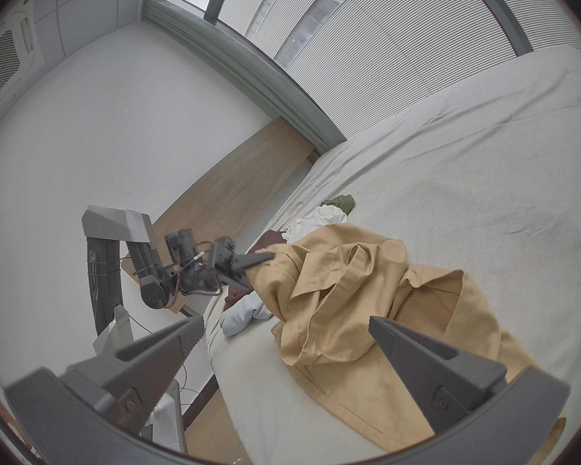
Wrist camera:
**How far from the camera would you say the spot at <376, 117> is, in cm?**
98.3 centimetres

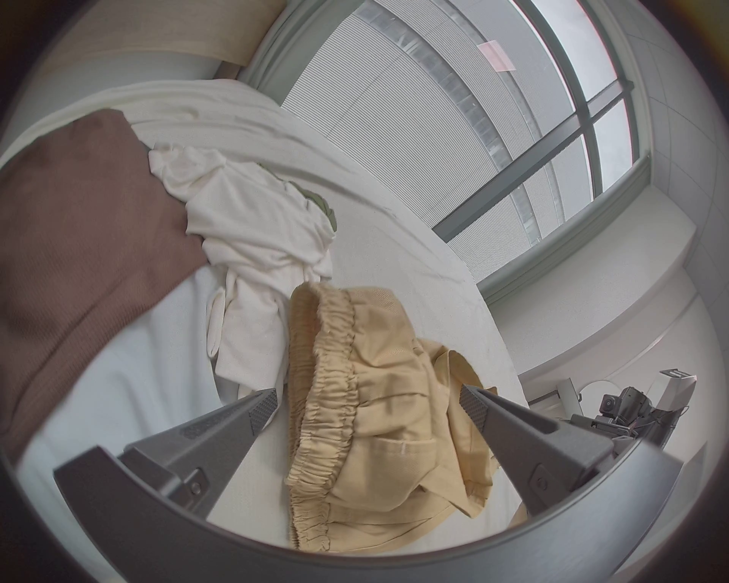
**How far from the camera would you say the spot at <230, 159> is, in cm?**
23.7 centimetres

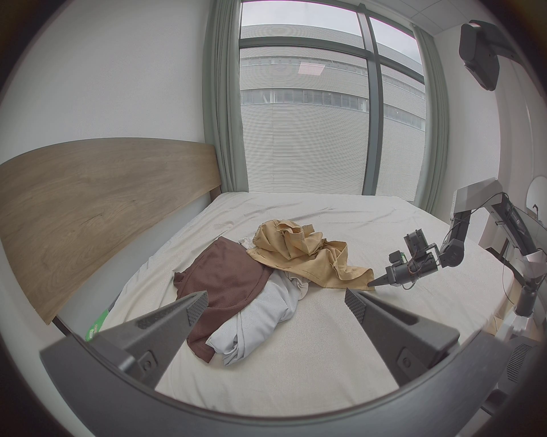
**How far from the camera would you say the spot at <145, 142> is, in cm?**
47.7 centimetres

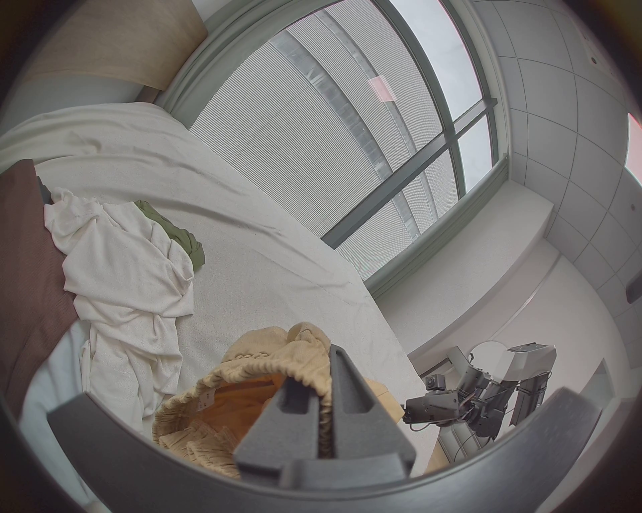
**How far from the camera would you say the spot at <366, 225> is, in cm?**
150.8 centimetres

